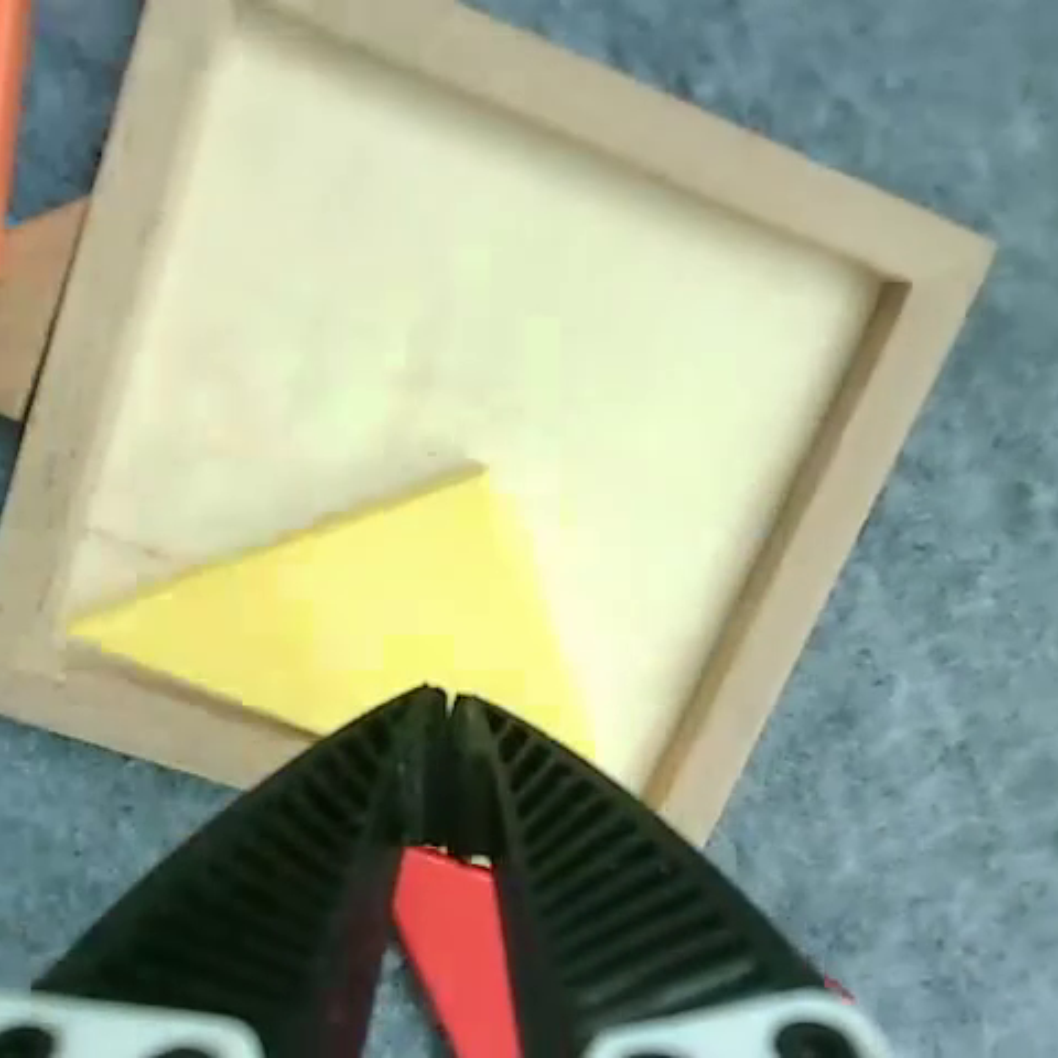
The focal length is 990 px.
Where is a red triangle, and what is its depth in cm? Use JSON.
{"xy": [448, 902], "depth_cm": 17.1}
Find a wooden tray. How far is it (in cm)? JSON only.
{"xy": [397, 243], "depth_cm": 14.7}
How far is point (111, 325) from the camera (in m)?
0.143
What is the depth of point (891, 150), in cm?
15.2
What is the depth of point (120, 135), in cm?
14.1
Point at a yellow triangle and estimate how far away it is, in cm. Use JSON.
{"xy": [408, 594], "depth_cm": 15.8}
